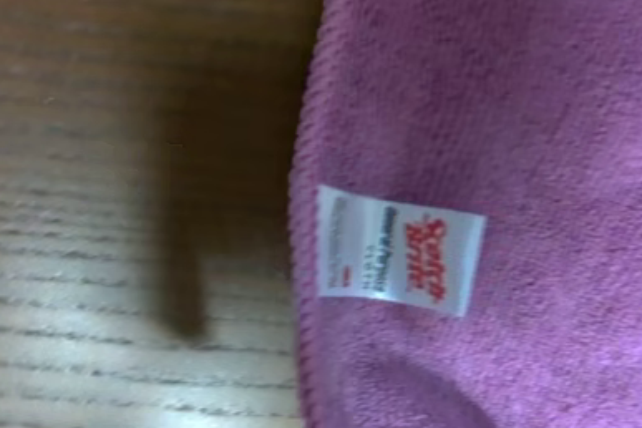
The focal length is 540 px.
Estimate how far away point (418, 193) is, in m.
0.109
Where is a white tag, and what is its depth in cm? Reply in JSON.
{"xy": [397, 248], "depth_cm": 10.9}
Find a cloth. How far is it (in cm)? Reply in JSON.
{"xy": [604, 115], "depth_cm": 10.5}
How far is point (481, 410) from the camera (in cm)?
12.7
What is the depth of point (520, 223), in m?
0.113
